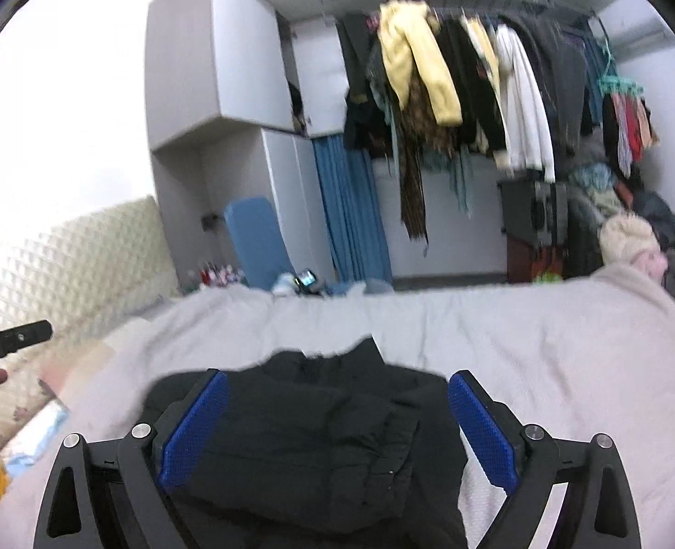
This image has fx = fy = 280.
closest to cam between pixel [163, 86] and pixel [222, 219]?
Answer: Pixel [163, 86]
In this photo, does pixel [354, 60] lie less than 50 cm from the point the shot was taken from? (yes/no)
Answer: No
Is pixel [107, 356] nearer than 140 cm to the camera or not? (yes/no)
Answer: Yes
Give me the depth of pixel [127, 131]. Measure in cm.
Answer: 100.7 cm
